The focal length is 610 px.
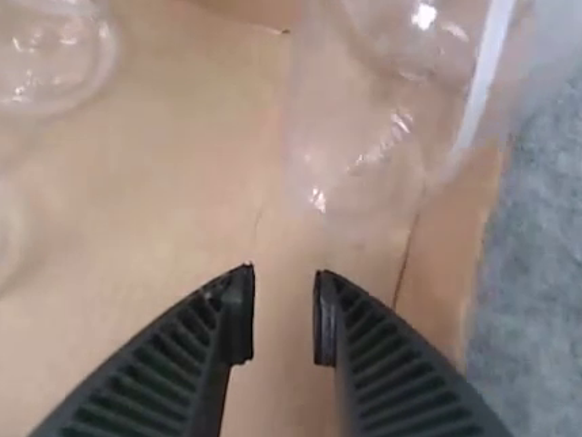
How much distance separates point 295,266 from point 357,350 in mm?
57

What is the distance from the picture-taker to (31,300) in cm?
15.7

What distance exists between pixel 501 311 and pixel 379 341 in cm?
6.9

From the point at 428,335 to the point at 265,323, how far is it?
0.05 meters

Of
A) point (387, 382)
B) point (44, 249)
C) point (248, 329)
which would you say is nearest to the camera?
point (387, 382)

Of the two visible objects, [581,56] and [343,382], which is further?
[581,56]

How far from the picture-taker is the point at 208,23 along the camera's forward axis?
0.18 m

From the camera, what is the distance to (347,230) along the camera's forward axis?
0.552ft

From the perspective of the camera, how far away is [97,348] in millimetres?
155

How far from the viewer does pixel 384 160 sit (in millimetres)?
172

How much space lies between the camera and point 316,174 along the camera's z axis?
0.563 feet

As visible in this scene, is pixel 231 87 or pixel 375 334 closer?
pixel 375 334

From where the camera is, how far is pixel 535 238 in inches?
6.88

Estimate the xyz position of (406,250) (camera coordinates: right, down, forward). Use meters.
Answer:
(0.032, 0.009, 0.167)

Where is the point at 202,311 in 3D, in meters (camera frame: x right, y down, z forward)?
(-0.017, 0.017, 0.117)

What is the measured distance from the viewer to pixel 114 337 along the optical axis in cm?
15.7

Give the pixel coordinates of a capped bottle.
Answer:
[399, 65]

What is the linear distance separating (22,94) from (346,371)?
0.12m
